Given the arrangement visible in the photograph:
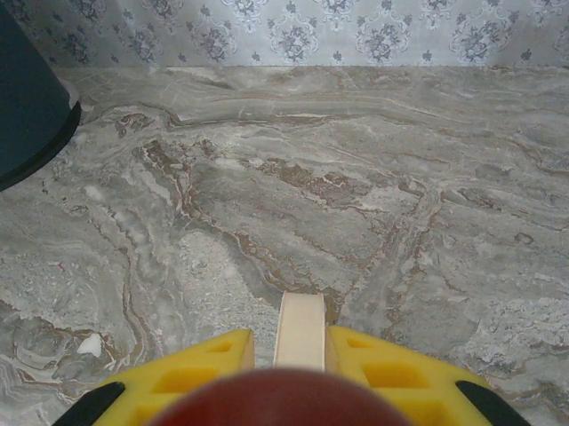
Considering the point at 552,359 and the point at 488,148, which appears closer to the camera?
the point at 552,359

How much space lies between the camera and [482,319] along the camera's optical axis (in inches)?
10.28

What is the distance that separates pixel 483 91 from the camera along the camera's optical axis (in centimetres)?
41.5

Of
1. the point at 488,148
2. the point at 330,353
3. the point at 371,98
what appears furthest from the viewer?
the point at 371,98

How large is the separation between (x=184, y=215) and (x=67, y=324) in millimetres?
140

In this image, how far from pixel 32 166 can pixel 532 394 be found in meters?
0.54

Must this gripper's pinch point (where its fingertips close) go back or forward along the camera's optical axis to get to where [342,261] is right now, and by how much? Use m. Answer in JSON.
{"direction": "forward", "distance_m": 0.211}

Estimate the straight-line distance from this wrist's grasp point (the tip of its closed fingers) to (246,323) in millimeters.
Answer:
198

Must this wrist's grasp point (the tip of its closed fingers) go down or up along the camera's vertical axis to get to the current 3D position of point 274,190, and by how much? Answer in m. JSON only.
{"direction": "up", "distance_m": 0.059}

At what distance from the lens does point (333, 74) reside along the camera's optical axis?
0.47 m

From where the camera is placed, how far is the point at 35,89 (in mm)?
414

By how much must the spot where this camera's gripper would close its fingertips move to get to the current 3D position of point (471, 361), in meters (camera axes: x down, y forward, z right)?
(0.070, 0.152, 0.131)

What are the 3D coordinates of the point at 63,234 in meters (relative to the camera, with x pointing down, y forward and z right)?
(0.022, 0.359, -0.232)

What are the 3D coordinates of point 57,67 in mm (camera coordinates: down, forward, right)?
(-245, 574, -382)

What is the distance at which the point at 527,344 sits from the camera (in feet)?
0.81

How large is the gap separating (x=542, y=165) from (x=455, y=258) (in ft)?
0.48

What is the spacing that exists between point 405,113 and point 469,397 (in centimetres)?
39.7

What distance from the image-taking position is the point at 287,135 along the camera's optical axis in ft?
1.34

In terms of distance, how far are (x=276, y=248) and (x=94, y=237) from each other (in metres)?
0.19

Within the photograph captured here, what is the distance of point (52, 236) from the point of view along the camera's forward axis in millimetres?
360

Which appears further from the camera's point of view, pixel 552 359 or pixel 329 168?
pixel 329 168

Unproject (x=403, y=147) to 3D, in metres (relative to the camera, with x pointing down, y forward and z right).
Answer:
(-0.071, 0.376, 0.127)

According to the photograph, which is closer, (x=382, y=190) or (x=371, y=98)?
(x=382, y=190)

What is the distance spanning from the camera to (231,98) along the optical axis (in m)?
0.47

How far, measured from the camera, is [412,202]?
0.33 metres

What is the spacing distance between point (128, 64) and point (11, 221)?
0.30 meters

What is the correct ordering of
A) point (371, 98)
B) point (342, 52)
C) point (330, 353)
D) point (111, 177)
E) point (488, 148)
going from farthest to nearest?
point (342, 52), point (371, 98), point (111, 177), point (488, 148), point (330, 353)
